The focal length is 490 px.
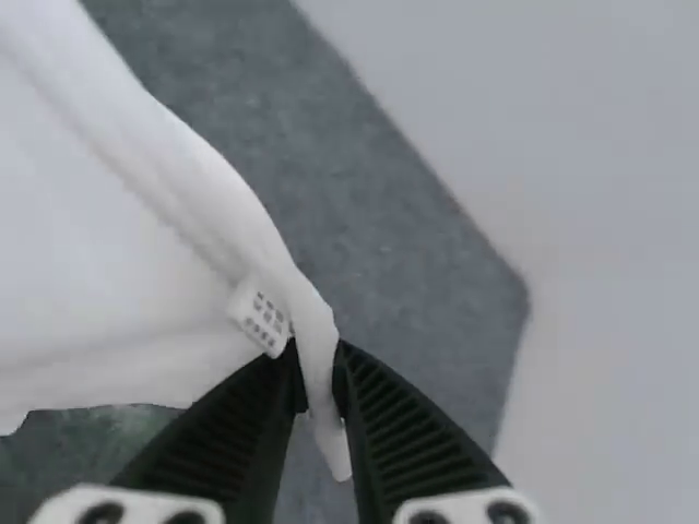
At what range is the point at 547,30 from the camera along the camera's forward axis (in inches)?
16.10

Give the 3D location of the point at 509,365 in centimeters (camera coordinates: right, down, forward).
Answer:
(18.0, 12.4, 59.5)

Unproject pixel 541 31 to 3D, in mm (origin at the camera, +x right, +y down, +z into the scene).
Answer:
(151, -193, 413)

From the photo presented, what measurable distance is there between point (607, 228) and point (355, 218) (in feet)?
1.02

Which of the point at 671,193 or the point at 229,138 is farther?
the point at 671,193

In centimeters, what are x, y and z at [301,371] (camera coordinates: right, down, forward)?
(-1.5, 2.8, 12.4)

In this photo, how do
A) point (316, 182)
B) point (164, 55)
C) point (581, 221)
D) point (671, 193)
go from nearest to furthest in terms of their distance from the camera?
point (164, 55)
point (316, 182)
point (671, 193)
point (581, 221)

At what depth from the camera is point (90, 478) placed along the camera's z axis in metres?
0.29

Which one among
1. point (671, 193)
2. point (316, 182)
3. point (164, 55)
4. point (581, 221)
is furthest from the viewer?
point (581, 221)

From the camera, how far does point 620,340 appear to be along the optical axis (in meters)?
0.57

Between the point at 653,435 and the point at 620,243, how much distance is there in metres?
0.21

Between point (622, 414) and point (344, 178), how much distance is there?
394mm

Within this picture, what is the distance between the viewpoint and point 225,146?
14.66 inches

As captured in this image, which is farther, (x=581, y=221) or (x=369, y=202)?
(x=581, y=221)

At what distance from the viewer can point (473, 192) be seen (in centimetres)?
58.1

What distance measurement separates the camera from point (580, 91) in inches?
17.67

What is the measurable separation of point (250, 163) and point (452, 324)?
27.6cm

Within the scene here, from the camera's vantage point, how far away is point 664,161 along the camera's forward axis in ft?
1.55

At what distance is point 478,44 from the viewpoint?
449 mm

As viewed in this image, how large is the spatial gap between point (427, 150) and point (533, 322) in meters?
0.27

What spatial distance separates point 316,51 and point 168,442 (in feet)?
1.38

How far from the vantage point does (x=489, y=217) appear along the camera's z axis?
600mm

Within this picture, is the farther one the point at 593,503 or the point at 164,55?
the point at 593,503
